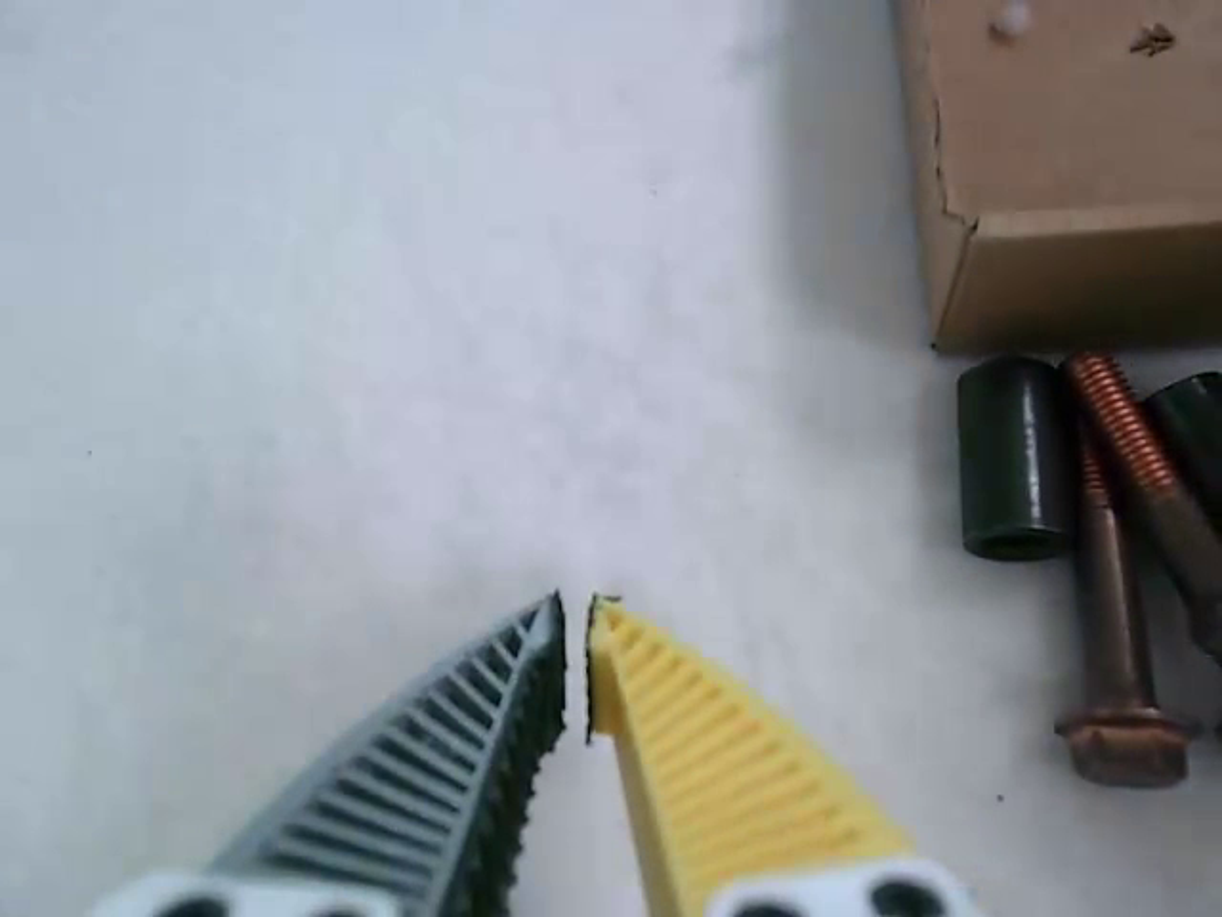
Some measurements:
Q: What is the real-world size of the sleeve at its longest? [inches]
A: around 1.7 inches
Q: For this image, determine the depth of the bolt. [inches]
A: It's roughly 6.4 inches from the lens.
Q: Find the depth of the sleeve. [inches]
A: I'd say 6.8 inches.
